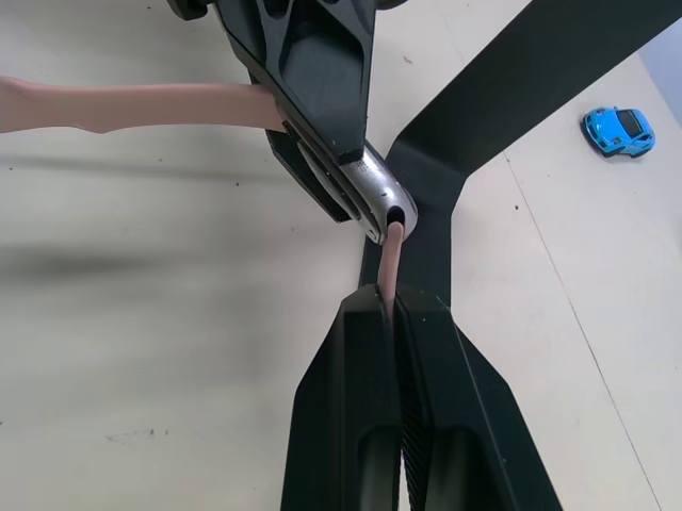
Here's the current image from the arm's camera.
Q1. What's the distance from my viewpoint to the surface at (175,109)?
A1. about 94mm

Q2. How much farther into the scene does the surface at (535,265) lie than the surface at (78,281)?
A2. about 139mm

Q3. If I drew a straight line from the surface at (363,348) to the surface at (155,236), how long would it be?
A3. about 139mm

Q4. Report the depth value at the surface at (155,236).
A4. about 177mm

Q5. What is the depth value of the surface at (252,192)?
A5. about 208mm

